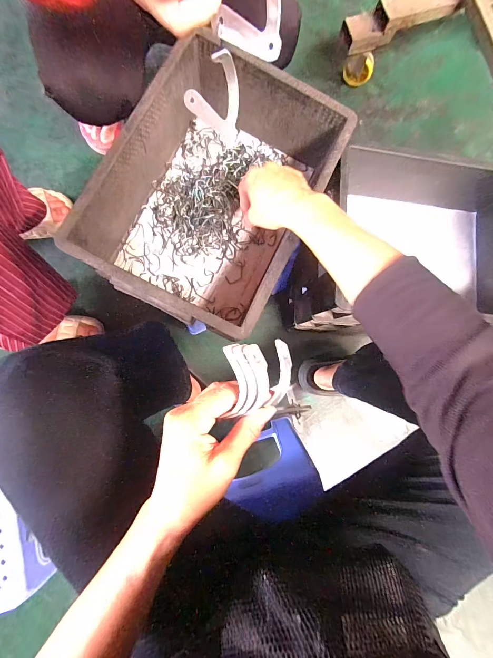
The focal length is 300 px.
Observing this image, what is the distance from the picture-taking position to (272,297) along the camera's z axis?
0.73 metres

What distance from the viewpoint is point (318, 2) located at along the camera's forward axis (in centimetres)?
79.9

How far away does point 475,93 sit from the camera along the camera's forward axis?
83.3 centimetres

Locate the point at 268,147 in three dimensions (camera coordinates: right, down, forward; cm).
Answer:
(3.6, -29.8, 49.1)

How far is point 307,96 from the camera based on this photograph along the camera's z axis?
0.39m

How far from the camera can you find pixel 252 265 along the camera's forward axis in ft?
1.55

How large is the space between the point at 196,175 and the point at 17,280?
0.32 meters

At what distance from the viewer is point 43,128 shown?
28.19 inches

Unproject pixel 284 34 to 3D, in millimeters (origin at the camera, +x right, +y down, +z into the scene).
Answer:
(63, -488, 495)

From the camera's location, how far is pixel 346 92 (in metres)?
0.81

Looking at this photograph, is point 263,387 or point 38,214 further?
point 38,214

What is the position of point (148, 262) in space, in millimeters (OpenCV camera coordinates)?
(-149, -102, 456)

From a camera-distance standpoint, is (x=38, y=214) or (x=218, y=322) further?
(x=38, y=214)

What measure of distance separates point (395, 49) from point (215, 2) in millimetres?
883

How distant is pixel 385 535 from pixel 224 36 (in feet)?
1.80

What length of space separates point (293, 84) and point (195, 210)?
0.677 ft

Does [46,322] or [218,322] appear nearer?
[218,322]

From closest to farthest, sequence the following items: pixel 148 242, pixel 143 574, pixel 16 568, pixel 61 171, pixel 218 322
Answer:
pixel 143 574 → pixel 218 322 → pixel 148 242 → pixel 16 568 → pixel 61 171

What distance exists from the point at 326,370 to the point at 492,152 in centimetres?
80.8

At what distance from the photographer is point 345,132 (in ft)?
1.28

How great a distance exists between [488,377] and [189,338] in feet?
1.94

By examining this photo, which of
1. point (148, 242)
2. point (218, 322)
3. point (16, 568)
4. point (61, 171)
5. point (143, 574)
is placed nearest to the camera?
point (143, 574)

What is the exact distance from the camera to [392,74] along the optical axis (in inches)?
32.25
